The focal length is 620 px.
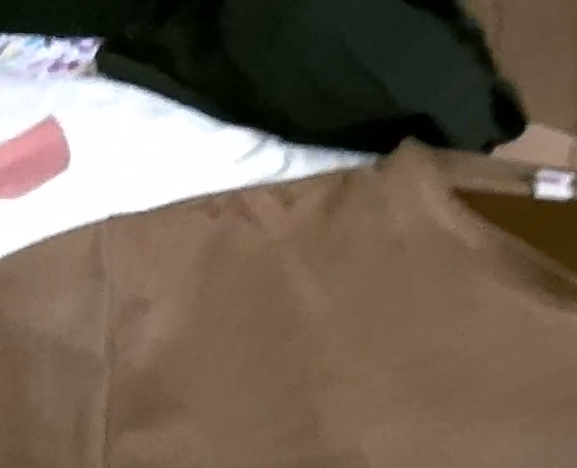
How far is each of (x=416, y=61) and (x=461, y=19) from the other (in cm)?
8.4

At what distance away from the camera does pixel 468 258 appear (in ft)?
1.112

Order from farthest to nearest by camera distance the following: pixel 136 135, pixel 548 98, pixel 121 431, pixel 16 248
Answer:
pixel 548 98, pixel 136 135, pixel 16 248, pixel 121 431

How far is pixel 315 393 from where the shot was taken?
282 mm

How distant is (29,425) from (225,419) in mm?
93

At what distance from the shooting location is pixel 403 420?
0.274 m

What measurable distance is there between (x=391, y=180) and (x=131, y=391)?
0.191m

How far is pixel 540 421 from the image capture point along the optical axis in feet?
0.898

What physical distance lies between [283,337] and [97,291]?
97 mm

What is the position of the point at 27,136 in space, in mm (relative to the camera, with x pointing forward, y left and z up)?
(350, 158, 63)

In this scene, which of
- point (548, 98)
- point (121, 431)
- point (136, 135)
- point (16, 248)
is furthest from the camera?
point (548, 98)

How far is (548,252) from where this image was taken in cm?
34.4

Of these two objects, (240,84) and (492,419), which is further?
(240,84)

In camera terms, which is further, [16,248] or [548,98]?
[548,98]

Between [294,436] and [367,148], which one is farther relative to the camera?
[367,148]

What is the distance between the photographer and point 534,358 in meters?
0.298

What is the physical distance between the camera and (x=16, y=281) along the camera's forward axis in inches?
11.54

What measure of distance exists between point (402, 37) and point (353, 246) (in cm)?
15.2

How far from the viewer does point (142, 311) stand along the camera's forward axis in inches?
11.74

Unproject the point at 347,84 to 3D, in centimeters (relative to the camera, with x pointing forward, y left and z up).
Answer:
(37.6, -3.5, 9.4)

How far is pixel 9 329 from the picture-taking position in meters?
0.280

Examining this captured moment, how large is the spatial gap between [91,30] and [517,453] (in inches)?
17.73

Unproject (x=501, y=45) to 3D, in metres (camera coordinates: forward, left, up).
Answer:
(0.473, -0.169, 0.160)
